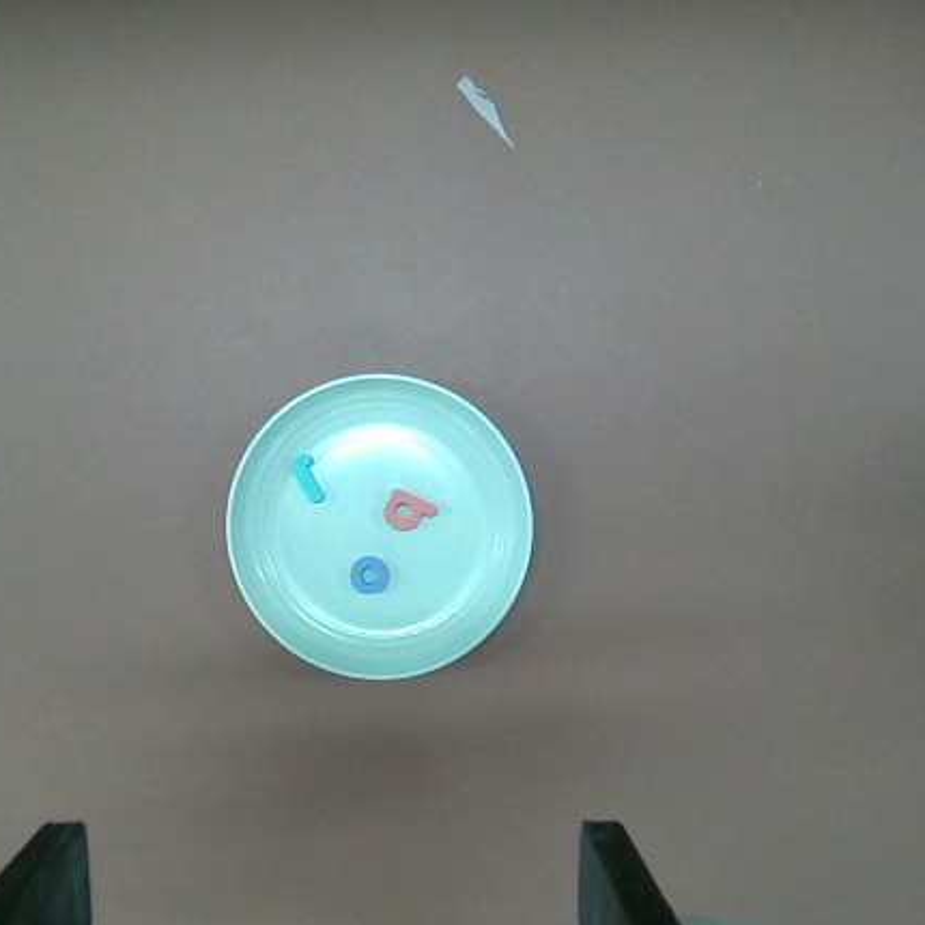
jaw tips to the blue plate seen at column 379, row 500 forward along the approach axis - 39.4 centimeters
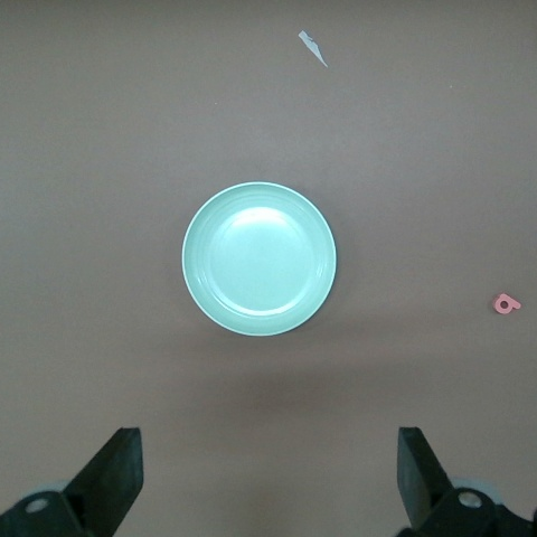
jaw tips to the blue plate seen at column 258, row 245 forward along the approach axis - 41.2 centimeters
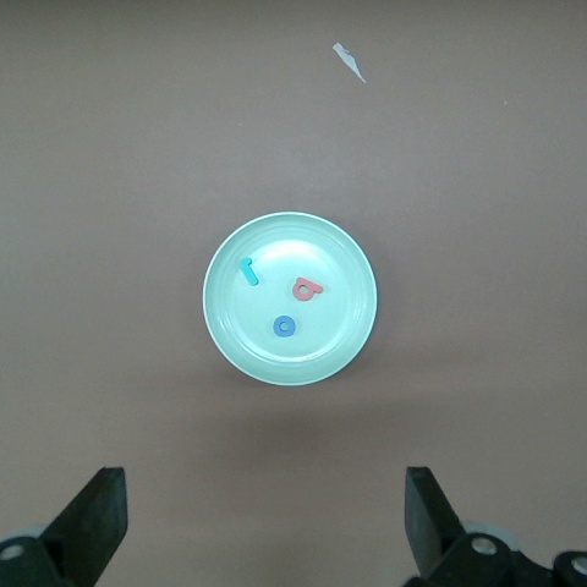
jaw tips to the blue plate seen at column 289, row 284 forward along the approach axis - 39.4 centimeters
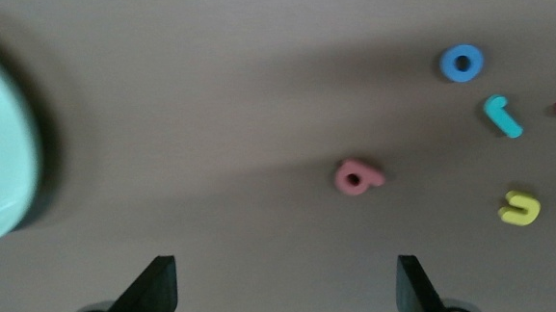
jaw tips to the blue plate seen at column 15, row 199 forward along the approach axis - 12.9 centimeters
